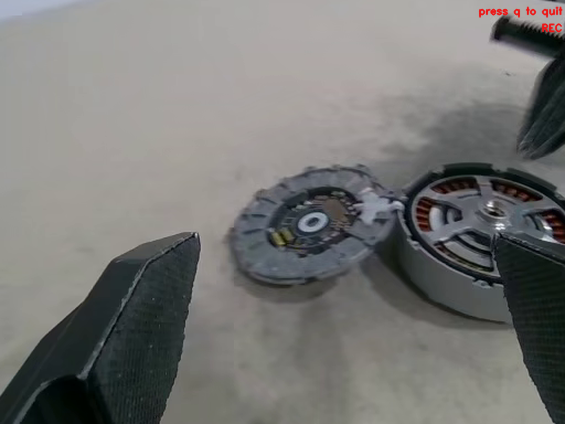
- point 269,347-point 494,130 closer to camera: point 269,347
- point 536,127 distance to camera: 19.5 cm
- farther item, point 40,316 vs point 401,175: point 401,175
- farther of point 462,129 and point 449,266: point 462,129
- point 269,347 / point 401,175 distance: 14.7 cm
